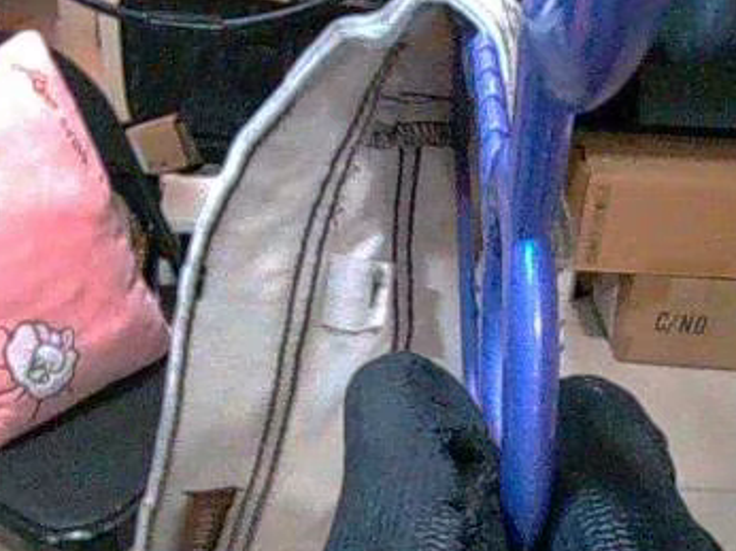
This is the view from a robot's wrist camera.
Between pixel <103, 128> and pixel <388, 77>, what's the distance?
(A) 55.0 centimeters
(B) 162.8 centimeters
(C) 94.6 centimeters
C
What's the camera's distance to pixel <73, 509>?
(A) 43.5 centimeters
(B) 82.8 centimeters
B
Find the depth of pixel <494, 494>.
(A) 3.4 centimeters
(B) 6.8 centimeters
B
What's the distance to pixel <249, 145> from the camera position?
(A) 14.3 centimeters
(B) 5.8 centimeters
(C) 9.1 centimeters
A
